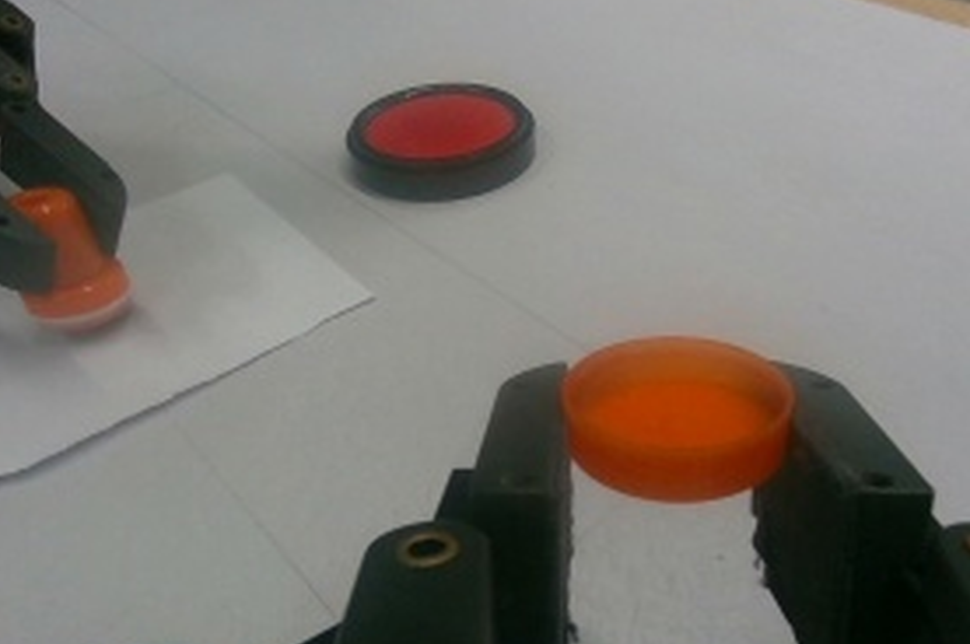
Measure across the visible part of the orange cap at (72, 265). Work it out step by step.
Actual size ≈ 3.6 cm
Endpoints: (64, 191), (79, 327)
Apparent size = √((79 - 64)² + (327 - 191)²) = 137 px
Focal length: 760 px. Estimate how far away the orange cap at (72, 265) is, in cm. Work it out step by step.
Distance from the camera = focal length × actual size / apparent size = 760 × 3.6 / 137 = 20.0 cm
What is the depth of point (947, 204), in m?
0.259
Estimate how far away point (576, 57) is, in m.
0.353
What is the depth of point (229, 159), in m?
0.290
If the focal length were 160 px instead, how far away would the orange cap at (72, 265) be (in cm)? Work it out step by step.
Distance from the camera = focal length × actual size / apparent size = 160 × 3.6 / 137 = 4.2 cm
